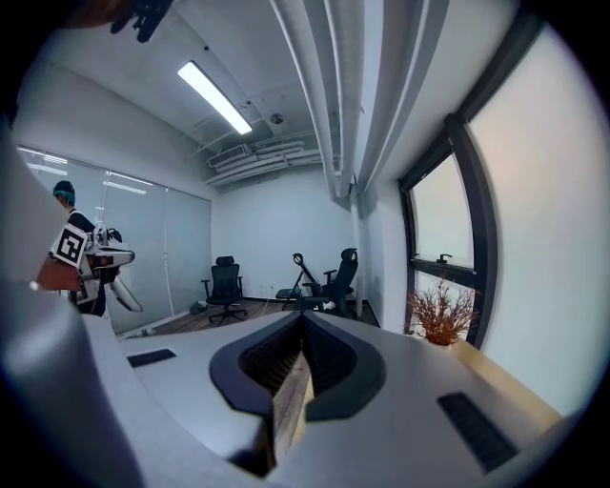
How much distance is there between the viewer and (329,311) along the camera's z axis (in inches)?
60.11

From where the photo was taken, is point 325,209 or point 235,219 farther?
point 235,219

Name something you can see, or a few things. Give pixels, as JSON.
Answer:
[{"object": "twigs", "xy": [441, 319]}]

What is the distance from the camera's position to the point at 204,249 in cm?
279.4

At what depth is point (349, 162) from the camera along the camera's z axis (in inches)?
52.81

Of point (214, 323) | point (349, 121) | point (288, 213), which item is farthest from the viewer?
point (288, 213)

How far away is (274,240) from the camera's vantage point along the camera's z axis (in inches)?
111.83

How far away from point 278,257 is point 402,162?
8.110 feet

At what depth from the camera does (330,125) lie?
215.7cm

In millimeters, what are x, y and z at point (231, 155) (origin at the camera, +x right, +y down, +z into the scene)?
(-1343, -1605, 2254)

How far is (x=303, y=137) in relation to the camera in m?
2.377

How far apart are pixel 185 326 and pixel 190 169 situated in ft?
9.902

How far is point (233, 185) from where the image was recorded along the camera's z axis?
3.119 metres

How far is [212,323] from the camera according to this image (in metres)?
1.934

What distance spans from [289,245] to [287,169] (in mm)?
1601

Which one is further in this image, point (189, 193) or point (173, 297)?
point (189, 193)

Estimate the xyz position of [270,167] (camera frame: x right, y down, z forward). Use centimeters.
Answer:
(-65.1, -145.0, 254.0)

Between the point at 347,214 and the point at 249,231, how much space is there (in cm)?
202.2
